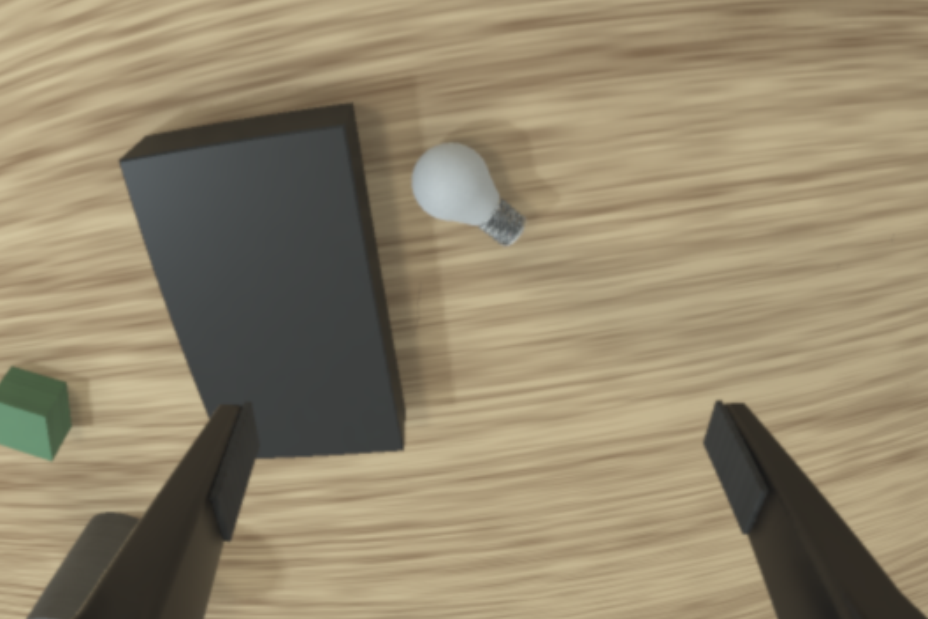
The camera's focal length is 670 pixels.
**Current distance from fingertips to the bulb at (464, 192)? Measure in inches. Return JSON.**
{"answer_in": 4.5}

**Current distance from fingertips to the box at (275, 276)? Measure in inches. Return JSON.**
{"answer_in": 5.3}

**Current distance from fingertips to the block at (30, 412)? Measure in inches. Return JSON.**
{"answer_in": 9.9}

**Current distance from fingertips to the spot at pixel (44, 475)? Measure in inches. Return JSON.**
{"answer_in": 12.9}

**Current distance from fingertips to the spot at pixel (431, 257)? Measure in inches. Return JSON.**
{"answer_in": 5.8}

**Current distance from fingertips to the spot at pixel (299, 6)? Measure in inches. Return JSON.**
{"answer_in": 6.3}

